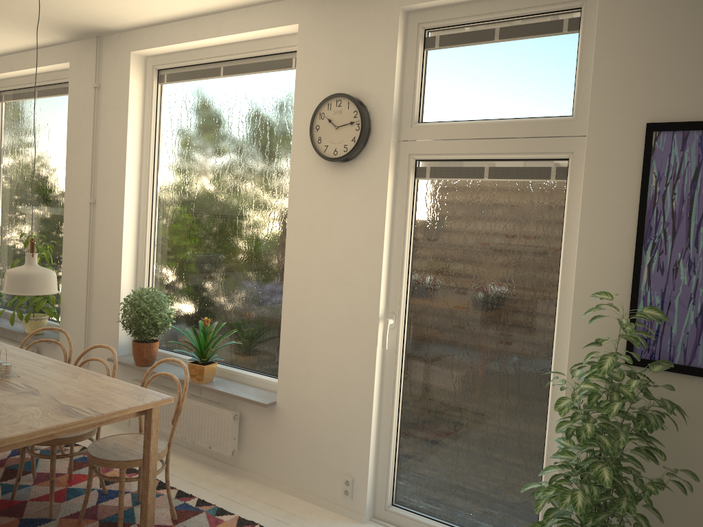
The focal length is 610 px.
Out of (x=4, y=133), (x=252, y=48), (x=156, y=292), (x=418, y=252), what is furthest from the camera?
(x=4, y=133)

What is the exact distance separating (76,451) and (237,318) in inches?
53.5

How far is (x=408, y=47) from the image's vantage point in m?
3.21

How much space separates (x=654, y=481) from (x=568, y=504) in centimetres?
38

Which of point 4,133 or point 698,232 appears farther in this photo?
point 4,133

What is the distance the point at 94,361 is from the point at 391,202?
2833 millimetres

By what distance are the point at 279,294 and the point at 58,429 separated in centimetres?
169

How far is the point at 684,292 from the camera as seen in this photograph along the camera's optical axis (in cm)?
242

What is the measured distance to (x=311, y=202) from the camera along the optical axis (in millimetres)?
3479

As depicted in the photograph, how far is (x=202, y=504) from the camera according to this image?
3380 millimetres

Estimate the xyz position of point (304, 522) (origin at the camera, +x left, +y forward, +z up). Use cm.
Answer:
(25, 327, -142)

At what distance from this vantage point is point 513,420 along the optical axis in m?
2.95

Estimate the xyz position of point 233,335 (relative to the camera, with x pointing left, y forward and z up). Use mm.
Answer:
(794, 4083, -511)

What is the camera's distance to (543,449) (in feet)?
9.42

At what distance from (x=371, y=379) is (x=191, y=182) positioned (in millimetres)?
2003

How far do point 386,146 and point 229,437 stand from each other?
199 centimetres

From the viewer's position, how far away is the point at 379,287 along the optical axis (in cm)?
323

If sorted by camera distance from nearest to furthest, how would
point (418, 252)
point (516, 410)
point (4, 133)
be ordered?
point (516, 410)
point (418, 252)
point (4, 133)

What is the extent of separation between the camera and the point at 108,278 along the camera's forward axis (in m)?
4.56

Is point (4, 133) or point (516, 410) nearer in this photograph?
point (516, 410)

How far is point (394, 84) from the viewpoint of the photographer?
3.17 meters

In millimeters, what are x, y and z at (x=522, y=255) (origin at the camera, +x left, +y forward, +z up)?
(-820, 2916, 16)

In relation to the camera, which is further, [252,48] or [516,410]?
[252,48]
